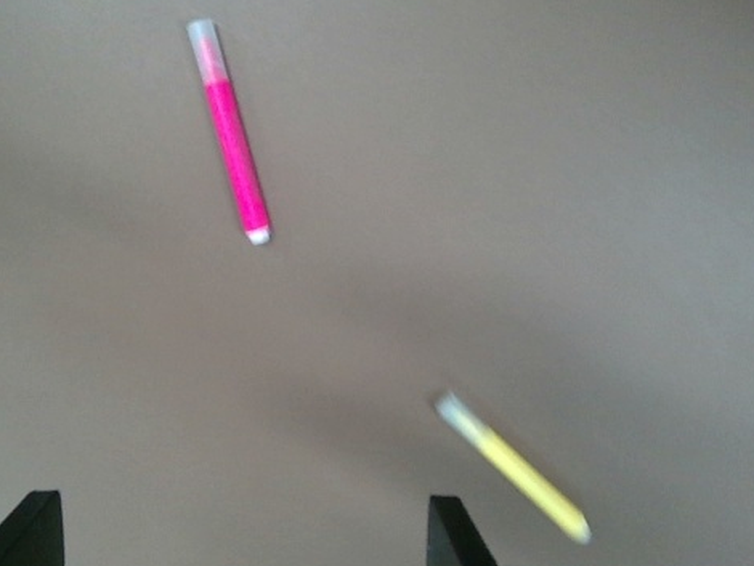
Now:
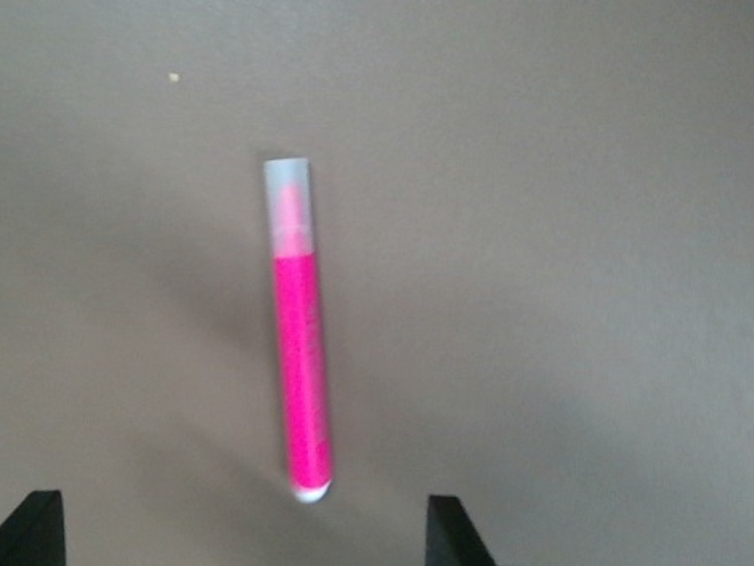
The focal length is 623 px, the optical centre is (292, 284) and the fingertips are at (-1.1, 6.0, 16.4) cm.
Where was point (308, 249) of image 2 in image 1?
[224, 78]
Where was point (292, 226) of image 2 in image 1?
[210, 64]
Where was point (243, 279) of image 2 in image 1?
[190, 108]
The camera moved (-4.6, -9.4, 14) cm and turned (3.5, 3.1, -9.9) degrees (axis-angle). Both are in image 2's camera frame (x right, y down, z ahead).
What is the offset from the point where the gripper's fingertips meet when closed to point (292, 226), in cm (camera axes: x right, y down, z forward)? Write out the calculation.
Match in image 1: (210, 64)
Lens distortion: small
Corrected for the turn = (210, 64) rotated by (-3.5, -3.1, 9.9) degrees = (213, 91)
Shift in y = 91 - 226 = -135 px
Pixels from centre = 91 - 284 = -193 px
Depth = (focal length × move down - pixels from centre × move ahead) / shift = (623 × (-9.4) - (-193) × 14) / (-135) = (-5856.2 - (-2702)) / (-135) = -3154.2 / (-135) = 23.4 cm
Right of the camera = (x - centre x) × depth / focal length = (292 - 292) × 23.4 / 623 = 0.0 cm
Down from the camera = (y - centre y) × depth / focal length = (226 - 284) × 23.4 / 623 = -2.2 cm
Offset = (right, down, depth) - fingertips = (0.0, -2.2, 23.4) - (-1.1, 6.0, 16.4) = (1.1, -8.2, 7.0) cm
Between the fingers? no
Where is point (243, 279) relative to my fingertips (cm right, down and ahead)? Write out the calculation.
Match in image 1: (190, 108)
Lens distortion: small
Corrected for the turn = (190, 108) rotated by (-3.5, -3.1, 9.9) degrees = (186, 129)
Shift in y = 129 - 279 = -150 px
Pixels from centre = 129 - 284 = -155 px
Depth = (focal length × move down - pixels from centre × move ahead) / shift = (623 × (-9.4) - (-155) × 14) / (-150) = (-5856.2 - (-2170)) / (-150) = -3686.2 / (-150) = 24.6 cm
Right of the camera = (x - centre x) × depth / focal length = (243 - 292) × 24.6 / 623 = -1.9 cm
Down from the camera = (y - centre y) × depth / focal length = (279 - 284) × 24.6 / 623 = -0.2 cm
Offset = (right, down, depth) - fingertips = (-1.9, -0.2, 24.6) - (-1.1, 6.0, 16.4) = (-0.8, -6.2, 8.2) cm
Between the fingers? no
